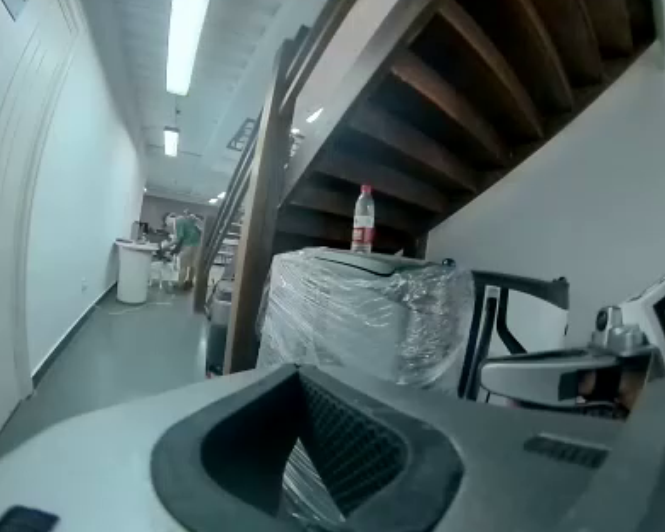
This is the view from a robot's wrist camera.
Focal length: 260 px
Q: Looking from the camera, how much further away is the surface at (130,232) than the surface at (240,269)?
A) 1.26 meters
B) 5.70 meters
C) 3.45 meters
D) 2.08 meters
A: D
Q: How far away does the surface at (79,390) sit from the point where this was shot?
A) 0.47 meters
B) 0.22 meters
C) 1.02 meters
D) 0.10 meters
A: C
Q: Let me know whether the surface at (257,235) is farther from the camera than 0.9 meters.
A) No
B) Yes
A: B
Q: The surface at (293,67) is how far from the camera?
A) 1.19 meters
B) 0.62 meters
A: A
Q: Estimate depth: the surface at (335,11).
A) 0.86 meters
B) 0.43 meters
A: A
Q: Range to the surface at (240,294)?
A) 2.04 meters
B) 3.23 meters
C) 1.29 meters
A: C
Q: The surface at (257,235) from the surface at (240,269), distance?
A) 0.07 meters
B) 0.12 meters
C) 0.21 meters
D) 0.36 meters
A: C
